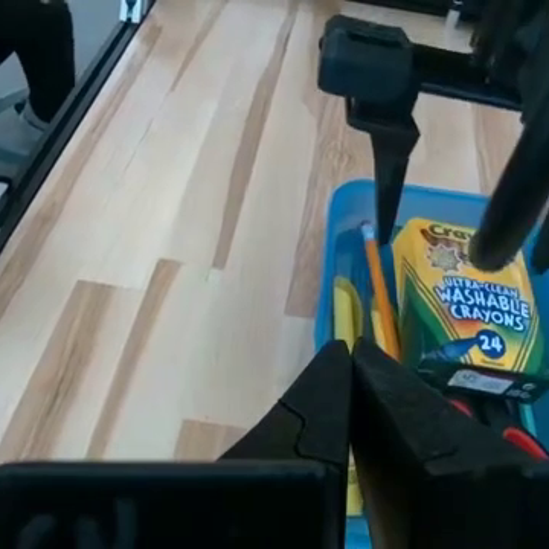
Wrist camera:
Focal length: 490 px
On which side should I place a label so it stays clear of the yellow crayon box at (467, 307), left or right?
left
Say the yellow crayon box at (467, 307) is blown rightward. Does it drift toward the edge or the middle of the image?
the edge
